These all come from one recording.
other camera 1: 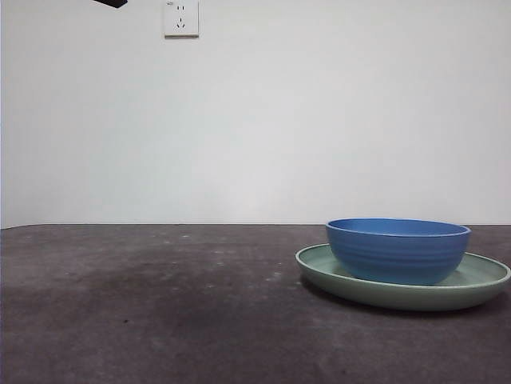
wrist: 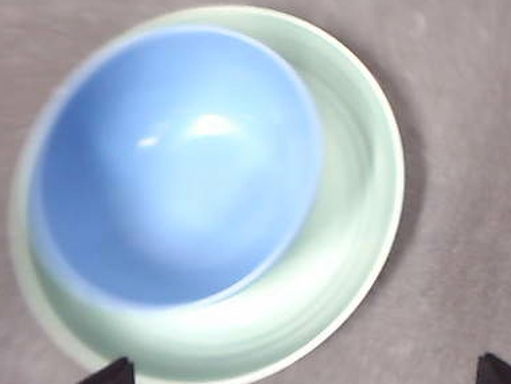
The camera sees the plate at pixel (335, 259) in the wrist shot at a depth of 30 cm.
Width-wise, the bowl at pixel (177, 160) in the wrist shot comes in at 14 cm.
